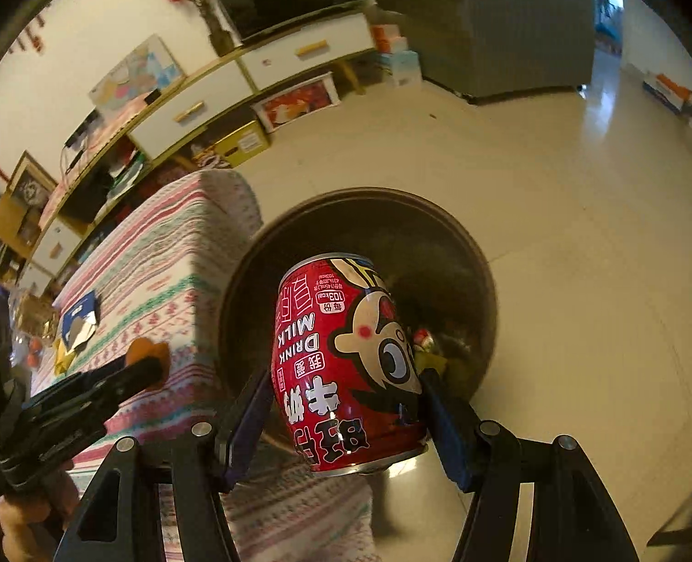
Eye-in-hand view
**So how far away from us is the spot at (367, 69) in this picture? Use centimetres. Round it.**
98 centimetres

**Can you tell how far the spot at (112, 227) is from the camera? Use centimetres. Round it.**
92 centimetres

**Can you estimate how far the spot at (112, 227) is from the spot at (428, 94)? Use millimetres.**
1422 millimetres

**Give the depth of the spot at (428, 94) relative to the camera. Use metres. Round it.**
0.88 metres

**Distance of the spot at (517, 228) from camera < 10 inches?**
nope

